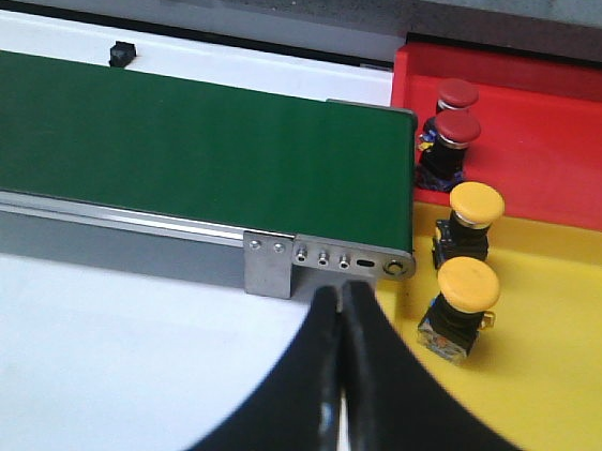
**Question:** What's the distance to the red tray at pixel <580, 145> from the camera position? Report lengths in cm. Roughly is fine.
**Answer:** 55 cm.

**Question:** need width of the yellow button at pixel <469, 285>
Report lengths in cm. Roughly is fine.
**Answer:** 4 cm.

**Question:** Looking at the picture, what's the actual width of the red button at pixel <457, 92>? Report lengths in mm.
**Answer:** 35 mm.

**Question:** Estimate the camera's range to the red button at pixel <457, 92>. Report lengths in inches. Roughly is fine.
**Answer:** 18 in.

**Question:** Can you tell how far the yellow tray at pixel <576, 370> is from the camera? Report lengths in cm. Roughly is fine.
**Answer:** 37 cm.

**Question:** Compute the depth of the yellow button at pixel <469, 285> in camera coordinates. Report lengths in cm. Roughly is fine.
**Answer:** 32 cm.

